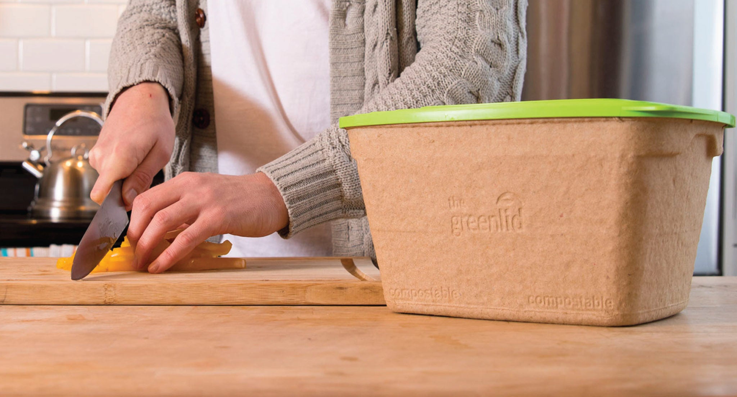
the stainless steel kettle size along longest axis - 0.2 metres
